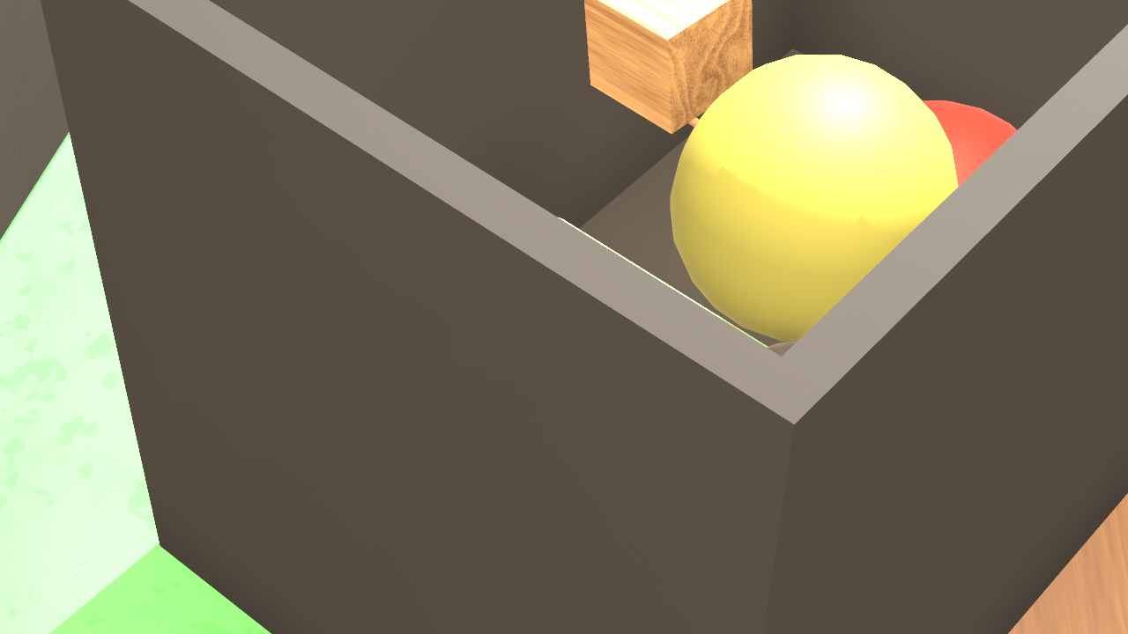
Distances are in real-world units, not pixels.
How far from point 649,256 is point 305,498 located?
19.7 cm

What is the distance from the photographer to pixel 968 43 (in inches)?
27.57

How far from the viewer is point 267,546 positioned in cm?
56.3

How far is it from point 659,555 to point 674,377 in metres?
0.055

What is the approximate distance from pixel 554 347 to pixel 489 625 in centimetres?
11.4

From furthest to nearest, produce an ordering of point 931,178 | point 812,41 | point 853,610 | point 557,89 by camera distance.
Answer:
1. point 812,41
2. point 557,89
3. point 931,178
4. point 853,610

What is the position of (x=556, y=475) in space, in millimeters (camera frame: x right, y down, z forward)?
(-2, 32, 436)

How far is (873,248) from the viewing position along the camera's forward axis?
0.534 meters

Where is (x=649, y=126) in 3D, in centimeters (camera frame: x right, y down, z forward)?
(2.8, -6.2, 70.1)

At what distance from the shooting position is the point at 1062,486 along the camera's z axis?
560mm

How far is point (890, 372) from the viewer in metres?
0.396

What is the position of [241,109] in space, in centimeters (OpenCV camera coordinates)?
(-6.5, -4.2, 43.5)

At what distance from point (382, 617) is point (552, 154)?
179 mm

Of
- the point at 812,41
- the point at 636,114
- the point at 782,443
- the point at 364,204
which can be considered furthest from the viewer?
the point at 812,41

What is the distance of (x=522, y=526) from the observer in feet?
1.505

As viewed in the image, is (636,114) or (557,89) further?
(636,114)

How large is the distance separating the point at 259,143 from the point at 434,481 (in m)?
0.087

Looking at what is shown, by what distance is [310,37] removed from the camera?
53.1cm

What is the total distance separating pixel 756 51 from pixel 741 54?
6.77 inches

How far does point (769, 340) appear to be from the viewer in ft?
2.193

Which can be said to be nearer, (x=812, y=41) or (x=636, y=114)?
(x=636, y=114)

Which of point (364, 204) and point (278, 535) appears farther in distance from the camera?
point (278, 535)

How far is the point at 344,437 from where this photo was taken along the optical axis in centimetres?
49.2
